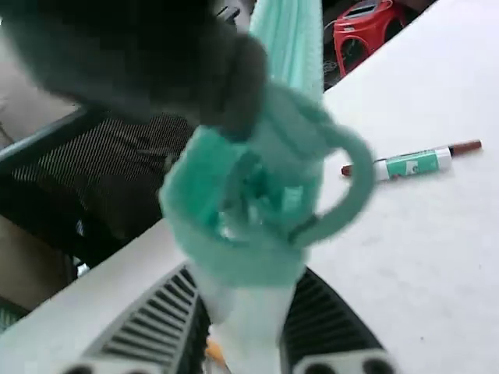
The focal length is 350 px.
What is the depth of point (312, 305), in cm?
10.1
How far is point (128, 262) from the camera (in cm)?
48.6
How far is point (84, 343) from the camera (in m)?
0.412
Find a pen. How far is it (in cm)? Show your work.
Location: (432, 160)
Endpoints: (426, 150), (430, 172)
Span in pixels = sqrt((430 - 426)**2 + (172 - 150)**2) = 22 px
Actual span ~ 2.0 cm
Distance from the camera = focal length * actual span / span in pixels = 350 * 2.0 / 22 = 31.8 cm
